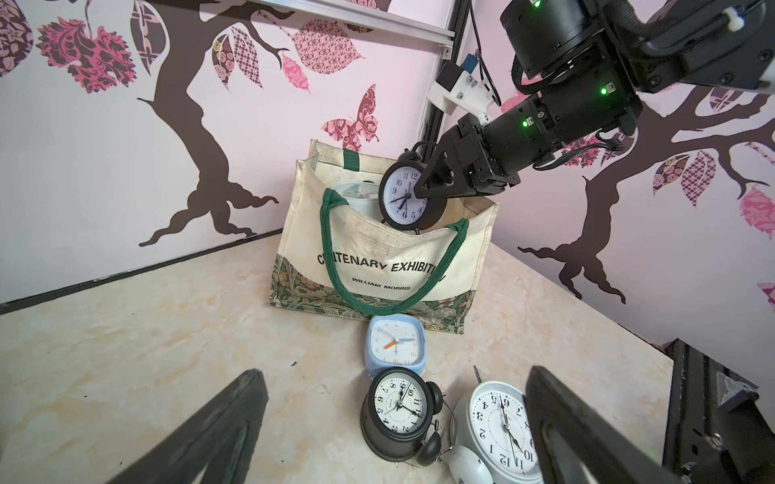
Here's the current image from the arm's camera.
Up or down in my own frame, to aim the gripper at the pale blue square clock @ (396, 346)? Down.
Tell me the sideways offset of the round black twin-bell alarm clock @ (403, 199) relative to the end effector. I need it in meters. Right by 0.017 m.
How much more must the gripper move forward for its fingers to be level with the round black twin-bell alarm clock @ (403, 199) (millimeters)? 283 mm.
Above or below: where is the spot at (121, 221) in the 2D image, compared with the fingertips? Above.
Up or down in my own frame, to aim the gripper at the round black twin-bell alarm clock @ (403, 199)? Down.
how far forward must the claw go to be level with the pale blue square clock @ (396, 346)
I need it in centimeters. 23.2 cm.
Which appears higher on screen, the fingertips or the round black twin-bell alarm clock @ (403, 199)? The round black twin-bell alarm clock @ (403, 199).
